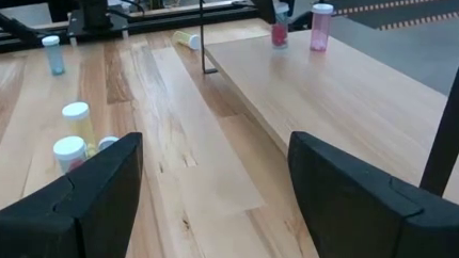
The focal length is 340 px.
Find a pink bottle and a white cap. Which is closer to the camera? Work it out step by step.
Pink bottle: at (322, 10), depth: about 45.9 cm
White cap: at (76, 112), depth: about 34.9 cm
Comparison: 34.9 < 45.9
Answer: white cap
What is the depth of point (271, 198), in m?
0.31
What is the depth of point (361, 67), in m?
0.43
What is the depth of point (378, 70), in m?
0.42
